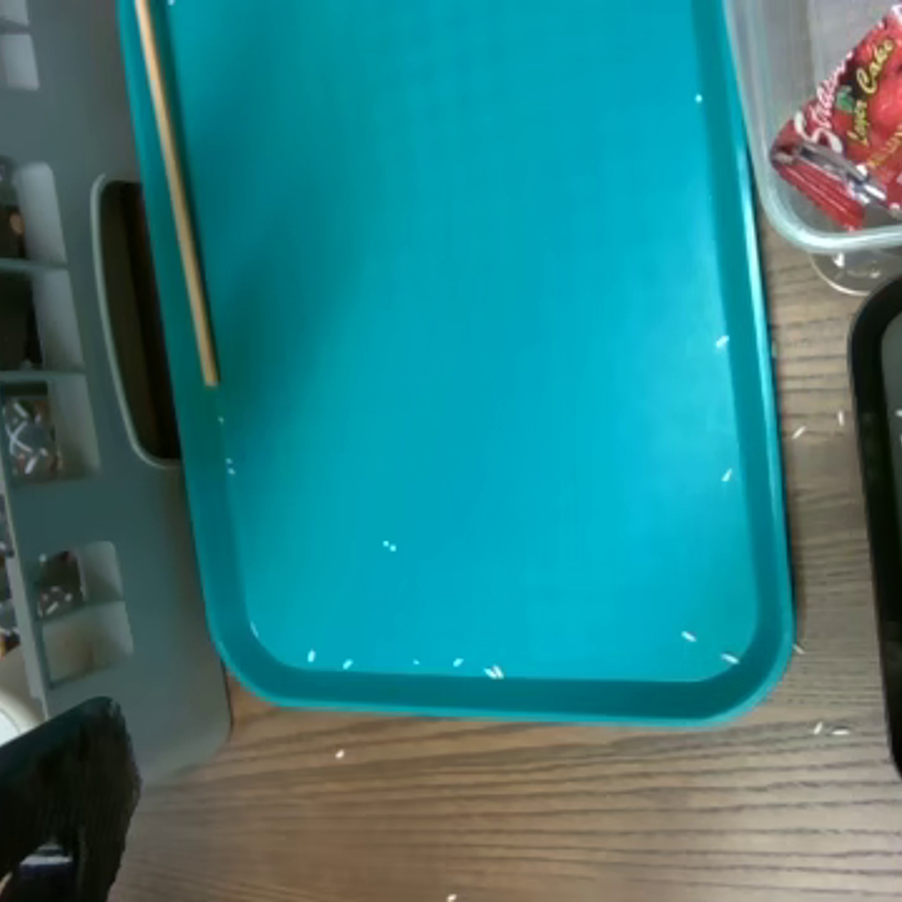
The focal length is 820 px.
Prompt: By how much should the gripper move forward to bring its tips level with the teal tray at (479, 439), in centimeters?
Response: 26.9 centimeters

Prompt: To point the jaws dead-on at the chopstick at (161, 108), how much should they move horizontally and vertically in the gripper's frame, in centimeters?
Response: left: 18.4 centimeters, then up: 5.7 centimeters

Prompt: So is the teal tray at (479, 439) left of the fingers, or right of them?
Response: left

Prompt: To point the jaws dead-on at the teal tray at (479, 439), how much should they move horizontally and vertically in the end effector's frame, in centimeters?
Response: left: 2.0 centimeters, then down: 8.0 centimeters

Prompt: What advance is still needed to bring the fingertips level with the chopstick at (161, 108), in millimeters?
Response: 372 millimeters

